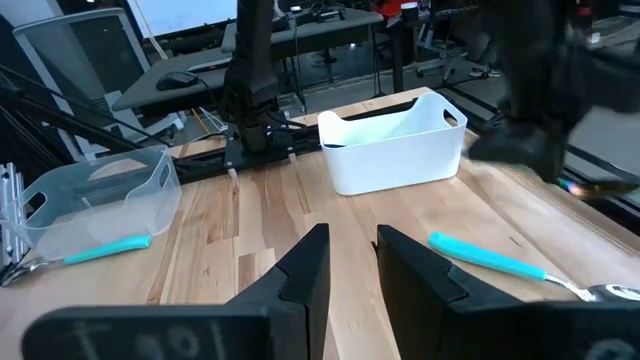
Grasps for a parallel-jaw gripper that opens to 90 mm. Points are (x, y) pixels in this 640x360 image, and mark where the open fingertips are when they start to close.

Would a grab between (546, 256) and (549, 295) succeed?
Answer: No

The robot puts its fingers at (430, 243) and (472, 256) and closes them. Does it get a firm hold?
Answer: No

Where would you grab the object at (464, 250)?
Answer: [[481, 276], [491, 249]]

